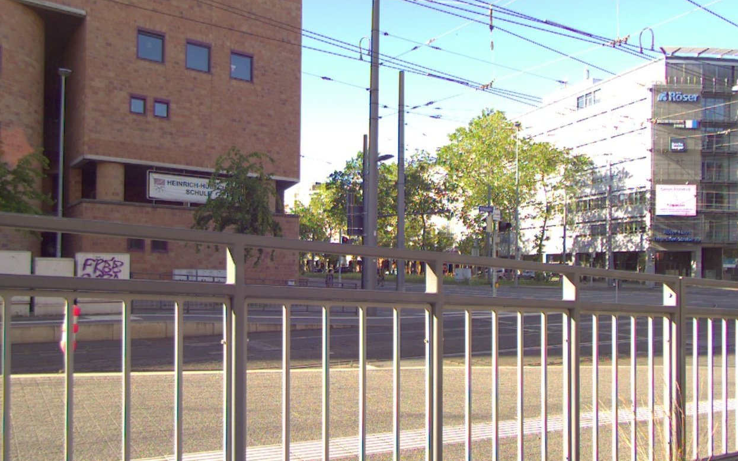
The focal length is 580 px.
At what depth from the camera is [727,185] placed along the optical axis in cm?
7094

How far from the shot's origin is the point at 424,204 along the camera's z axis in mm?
60483

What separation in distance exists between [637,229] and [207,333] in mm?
68093

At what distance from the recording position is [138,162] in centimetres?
2960

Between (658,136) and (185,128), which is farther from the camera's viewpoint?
(658,136)

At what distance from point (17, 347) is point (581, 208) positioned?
77.6 metres

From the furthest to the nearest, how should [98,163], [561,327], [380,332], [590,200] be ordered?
[590,200], [98,163], [561,327], [380,332]

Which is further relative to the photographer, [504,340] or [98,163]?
[98,163]

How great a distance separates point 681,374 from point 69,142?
98.1 feet

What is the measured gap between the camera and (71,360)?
7.64m

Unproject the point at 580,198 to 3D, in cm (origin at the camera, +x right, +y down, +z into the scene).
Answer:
(2760, -391, 7952)

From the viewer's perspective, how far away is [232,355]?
8.52m

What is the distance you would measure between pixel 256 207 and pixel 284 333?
13.8 metres

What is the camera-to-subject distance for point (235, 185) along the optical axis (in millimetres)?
25659

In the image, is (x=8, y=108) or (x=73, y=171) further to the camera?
(x=73, y=171)

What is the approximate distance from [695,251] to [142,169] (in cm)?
6258

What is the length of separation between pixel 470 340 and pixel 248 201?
17068mm

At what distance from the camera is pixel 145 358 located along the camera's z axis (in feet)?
26.3

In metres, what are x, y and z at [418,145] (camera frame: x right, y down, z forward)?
(5.14, -8.63, 62.96)

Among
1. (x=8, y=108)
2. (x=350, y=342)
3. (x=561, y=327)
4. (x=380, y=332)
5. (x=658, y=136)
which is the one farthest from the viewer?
(x=658, y=136)

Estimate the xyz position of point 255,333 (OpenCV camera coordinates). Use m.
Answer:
(-2.28, 1.98, 11.41)

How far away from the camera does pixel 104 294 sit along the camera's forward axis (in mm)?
12934

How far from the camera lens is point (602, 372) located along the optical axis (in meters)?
6.60
